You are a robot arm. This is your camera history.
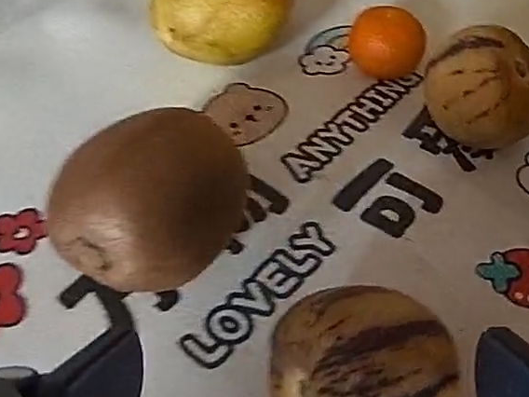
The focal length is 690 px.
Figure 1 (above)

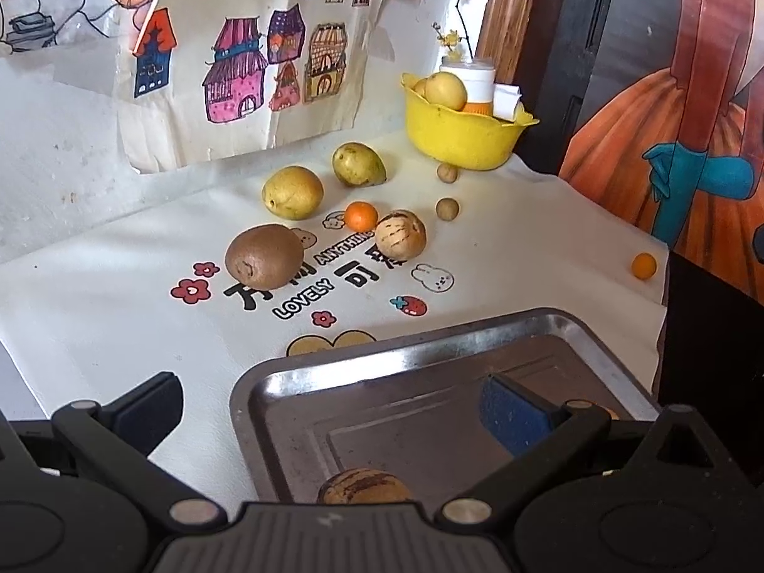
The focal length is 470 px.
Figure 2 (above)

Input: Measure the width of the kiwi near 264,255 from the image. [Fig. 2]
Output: 6.1cm wide.
